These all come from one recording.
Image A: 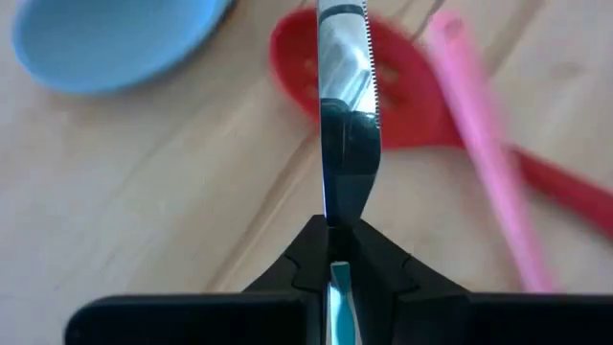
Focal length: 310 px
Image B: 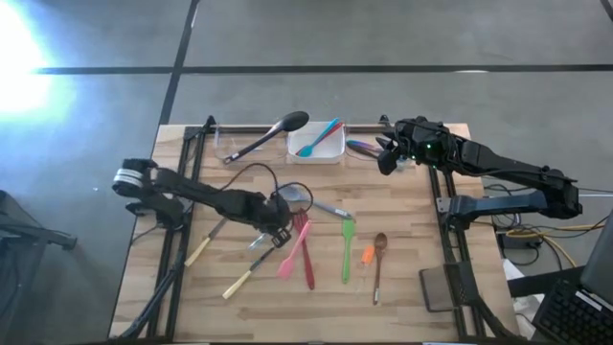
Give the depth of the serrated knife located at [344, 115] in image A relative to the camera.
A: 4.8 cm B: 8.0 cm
B: 8.0 cm
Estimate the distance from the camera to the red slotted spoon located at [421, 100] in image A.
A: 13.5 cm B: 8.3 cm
A: 13.5 cm
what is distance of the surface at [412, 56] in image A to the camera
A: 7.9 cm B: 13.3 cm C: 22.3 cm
B: 13.3 cm
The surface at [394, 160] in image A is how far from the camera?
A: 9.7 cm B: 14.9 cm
B: 14.9 cm
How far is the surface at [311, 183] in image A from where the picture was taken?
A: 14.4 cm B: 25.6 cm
A: 14.4 cm
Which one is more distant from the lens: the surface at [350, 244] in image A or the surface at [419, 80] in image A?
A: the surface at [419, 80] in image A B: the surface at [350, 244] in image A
A: the surface at [419, 80] in image A
